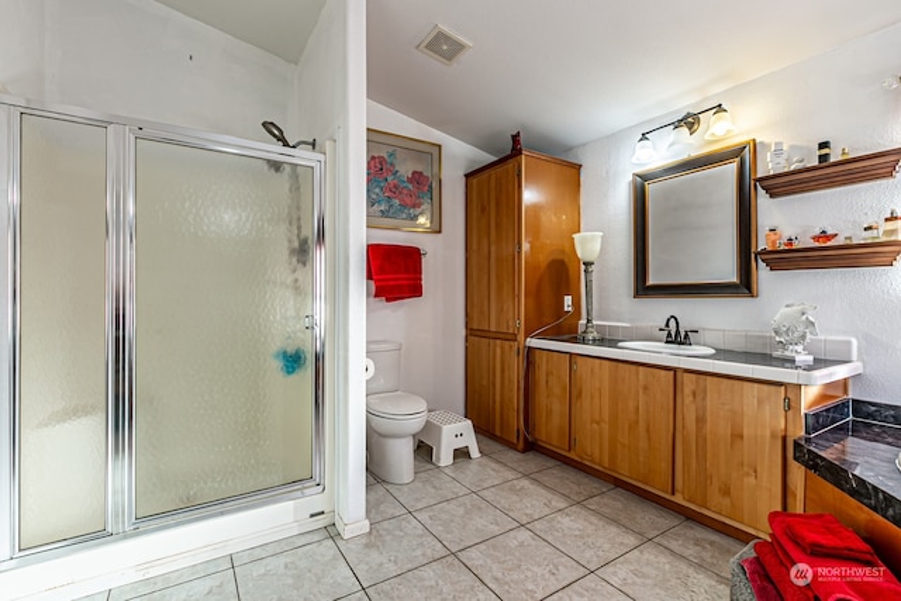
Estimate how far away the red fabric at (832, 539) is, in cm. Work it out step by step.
Opposite edges: (786, 532), (870, 546)
Actual span ≈ 20.5 cm
Span in the image = √((870 − 786)² + (546 − 532)²) = 85 px
Focal length ≈ 400 px
Depth = focal length × actual span ÷ span in the image = 400 × 20.5 ÷ 85 = 96.5 cm
